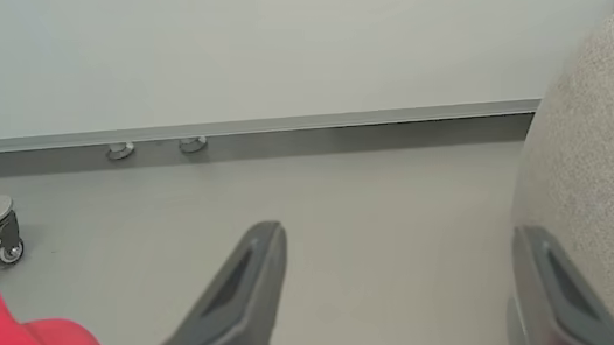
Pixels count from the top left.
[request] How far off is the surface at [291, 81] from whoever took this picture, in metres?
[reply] 0.692
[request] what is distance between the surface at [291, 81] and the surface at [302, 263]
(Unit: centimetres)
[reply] 21.7
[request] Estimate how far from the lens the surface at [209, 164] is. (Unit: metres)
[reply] 0.811
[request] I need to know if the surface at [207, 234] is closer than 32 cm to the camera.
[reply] no
